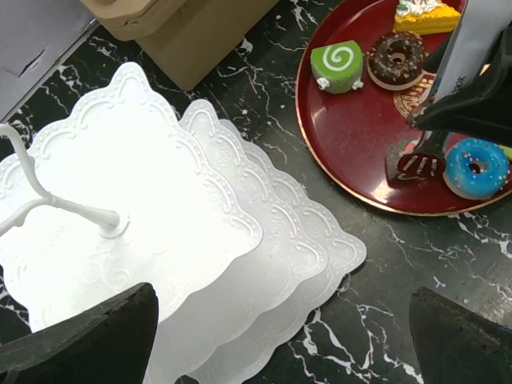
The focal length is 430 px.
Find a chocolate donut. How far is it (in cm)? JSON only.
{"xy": [398, 49], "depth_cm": 49.2}
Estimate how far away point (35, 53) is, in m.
0.590
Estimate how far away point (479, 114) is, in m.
0.282
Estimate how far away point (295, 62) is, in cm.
53.8
